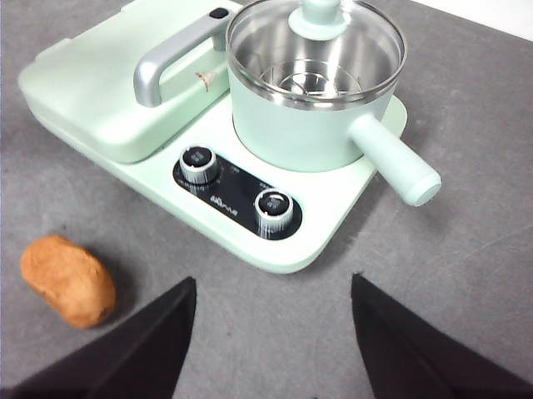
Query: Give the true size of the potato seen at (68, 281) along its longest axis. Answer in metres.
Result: 0.091 m
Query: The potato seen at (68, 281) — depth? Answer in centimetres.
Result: 30.3 cm
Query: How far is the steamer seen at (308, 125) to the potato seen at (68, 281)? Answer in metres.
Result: 0.231 m
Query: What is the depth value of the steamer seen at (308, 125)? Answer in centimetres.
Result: 30.8 cm
